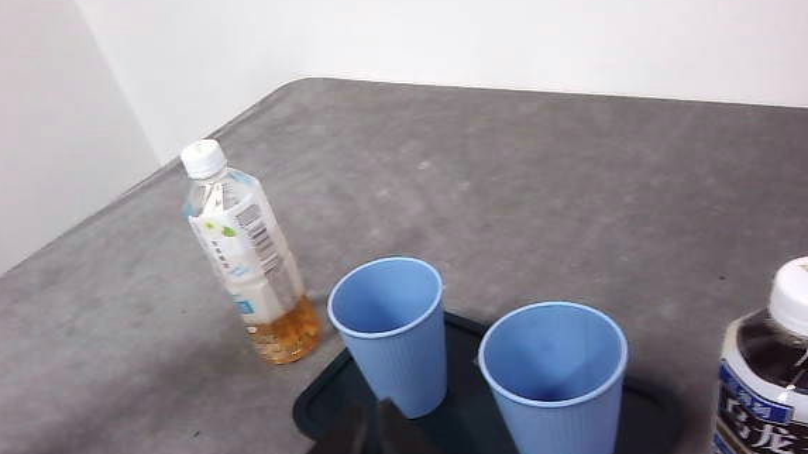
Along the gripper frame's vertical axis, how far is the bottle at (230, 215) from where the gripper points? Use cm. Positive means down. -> 6.0
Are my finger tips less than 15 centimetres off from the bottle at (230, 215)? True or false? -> false
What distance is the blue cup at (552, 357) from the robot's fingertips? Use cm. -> 32.5
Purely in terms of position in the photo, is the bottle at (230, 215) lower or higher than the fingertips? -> higher
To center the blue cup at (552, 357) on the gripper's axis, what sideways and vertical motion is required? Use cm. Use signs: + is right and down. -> (12.2, 13.5)
